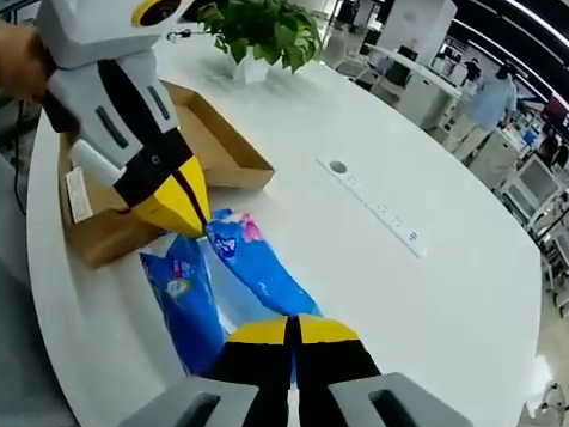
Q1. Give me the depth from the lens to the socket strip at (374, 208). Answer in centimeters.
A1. 46.2

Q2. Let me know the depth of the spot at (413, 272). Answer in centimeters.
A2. 38.3

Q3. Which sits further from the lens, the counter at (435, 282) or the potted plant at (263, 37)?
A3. potted plant

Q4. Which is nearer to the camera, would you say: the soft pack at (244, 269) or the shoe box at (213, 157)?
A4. soft pack

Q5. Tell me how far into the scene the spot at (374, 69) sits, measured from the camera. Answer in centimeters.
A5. 358.1

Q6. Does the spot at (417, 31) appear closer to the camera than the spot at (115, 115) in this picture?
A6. no

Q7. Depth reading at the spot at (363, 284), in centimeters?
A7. 34.9

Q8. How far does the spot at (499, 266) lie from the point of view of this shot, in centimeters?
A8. 45.2

